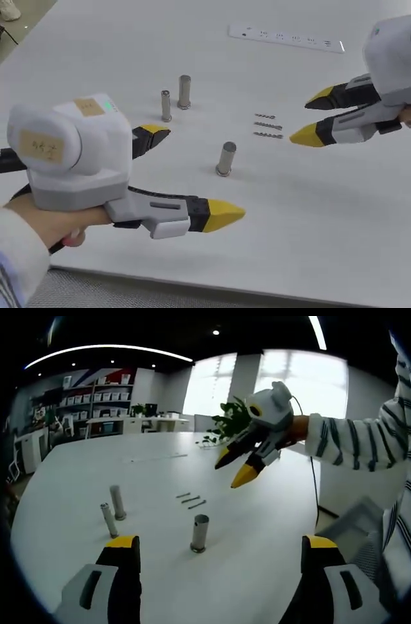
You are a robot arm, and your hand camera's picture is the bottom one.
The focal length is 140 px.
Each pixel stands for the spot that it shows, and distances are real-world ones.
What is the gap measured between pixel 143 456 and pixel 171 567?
483 millimetres

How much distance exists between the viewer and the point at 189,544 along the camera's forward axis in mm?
208

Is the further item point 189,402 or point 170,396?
point 170,396

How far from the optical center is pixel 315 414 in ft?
0.67

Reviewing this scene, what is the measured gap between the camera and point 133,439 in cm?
80.1

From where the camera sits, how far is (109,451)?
1.806 feet

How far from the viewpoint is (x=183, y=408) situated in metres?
4.16

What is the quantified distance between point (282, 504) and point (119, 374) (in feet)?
18.62

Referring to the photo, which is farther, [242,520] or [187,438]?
[187,438]

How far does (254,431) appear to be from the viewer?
10.18 inches

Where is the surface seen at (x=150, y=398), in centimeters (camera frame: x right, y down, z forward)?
(-212.1, -269.4, 461.2)

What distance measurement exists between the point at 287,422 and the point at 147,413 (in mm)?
3682

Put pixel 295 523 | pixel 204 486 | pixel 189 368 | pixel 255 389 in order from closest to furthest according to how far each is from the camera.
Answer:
1. pixel 295 523
2. pixel 204 486
3. pixel 255 389
4. pixel 189 368

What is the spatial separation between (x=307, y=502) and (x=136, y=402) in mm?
5471

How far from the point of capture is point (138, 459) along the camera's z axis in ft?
1.69

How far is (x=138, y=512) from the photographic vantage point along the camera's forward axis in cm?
25.6

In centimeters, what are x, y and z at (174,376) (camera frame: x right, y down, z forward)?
(-117.6, -340.3, 433.7)

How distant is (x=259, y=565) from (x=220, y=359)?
162.89 inches

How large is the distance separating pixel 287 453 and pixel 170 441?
1.13 metres

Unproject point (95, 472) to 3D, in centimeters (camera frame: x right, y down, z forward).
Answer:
(-36.0, 0.3, 36.1)

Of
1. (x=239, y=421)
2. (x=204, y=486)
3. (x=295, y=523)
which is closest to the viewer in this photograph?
(x=295, y=523)

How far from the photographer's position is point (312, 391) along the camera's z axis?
160.4cm

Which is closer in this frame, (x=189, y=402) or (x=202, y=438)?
(x=202, y=438)
